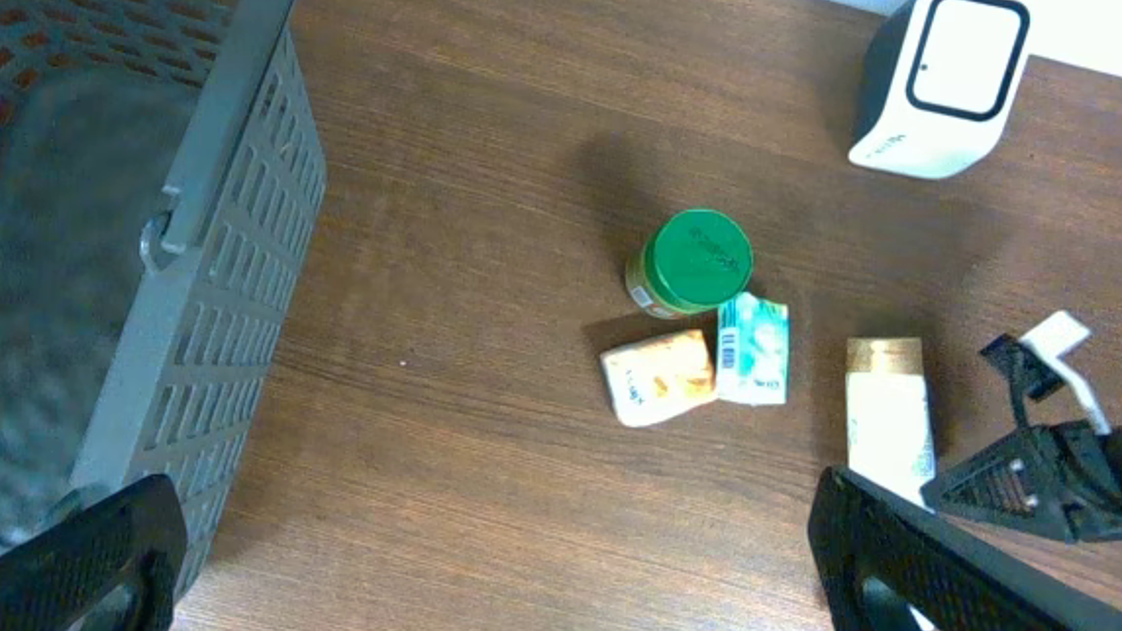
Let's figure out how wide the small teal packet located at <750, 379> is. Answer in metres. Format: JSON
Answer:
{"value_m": 0.050}
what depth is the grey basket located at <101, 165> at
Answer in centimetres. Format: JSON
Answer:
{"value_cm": 48.4}
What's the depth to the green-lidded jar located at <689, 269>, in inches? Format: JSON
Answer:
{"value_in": 16.5}
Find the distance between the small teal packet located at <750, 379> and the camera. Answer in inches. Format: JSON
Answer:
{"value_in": 17.9}
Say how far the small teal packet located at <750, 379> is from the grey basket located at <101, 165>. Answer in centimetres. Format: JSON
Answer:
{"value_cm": 51.1}
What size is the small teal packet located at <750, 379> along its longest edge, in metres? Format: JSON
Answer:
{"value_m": 0.079}
